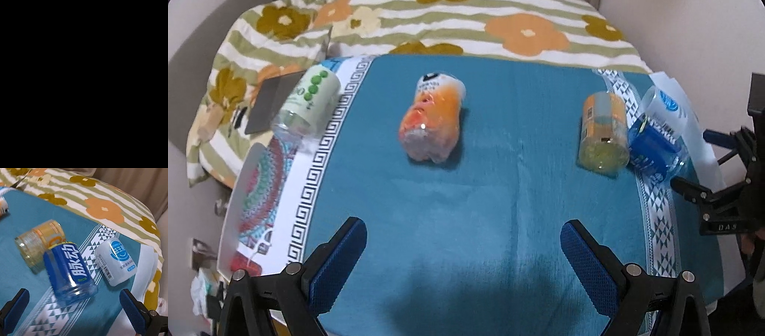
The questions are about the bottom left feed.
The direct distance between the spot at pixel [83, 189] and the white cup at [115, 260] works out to 78.5cm.
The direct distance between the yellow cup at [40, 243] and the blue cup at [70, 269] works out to 6.5cm.
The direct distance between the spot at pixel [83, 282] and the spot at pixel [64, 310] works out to 7.2cm.
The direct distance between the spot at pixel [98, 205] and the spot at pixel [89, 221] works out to 45.1cm.
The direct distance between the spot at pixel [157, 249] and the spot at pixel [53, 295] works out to 62.1cm.
